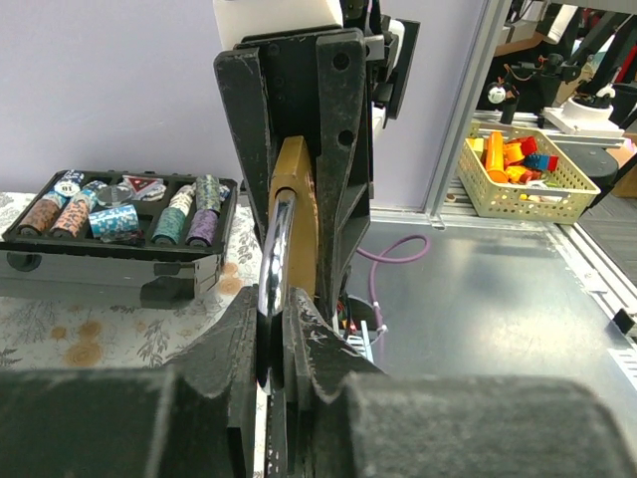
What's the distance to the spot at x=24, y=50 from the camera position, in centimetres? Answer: 65.4 cm
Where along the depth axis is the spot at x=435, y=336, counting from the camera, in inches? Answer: 23.9 in
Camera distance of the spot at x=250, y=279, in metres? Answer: 0.658 m
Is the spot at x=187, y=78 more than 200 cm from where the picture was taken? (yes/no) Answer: No
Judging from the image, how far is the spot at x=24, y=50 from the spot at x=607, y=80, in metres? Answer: 1.362 m
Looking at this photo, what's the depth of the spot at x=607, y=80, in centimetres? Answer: 120.0 cm
